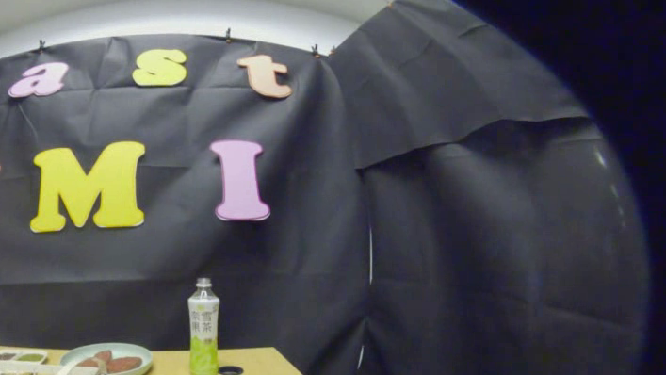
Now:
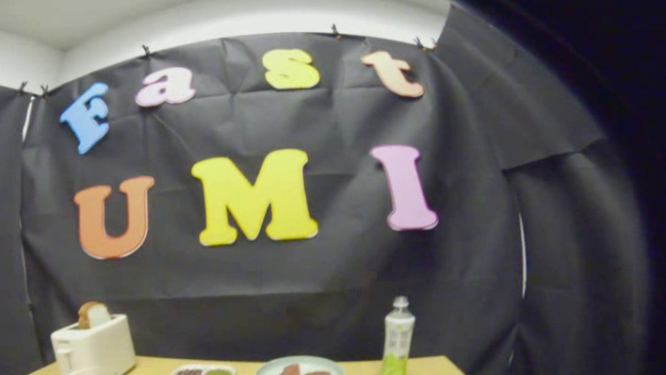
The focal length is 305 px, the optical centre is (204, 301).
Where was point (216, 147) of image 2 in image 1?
[62, 138]
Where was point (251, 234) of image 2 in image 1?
[78, 221]
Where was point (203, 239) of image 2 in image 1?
[34, 226]
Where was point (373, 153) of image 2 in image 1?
[213, 147]
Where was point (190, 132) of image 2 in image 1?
[44, 123]
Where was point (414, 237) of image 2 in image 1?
[244, 229]
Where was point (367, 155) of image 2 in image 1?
[207, 150]
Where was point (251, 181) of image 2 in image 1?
[86, 170]
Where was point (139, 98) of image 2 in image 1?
[12, 89]
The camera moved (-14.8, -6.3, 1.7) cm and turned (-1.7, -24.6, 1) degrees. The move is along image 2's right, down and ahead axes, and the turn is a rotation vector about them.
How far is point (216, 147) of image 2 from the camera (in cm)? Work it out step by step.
In image 1: (62, 138)
Lens distortion: too large to triangulate
Estimated depth ~ 83.9 cm
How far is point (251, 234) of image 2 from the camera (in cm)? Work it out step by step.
In image 1: (78, 221)
Lens distortion: too large to triangulate
Estimated depth ~ 85.7 cm
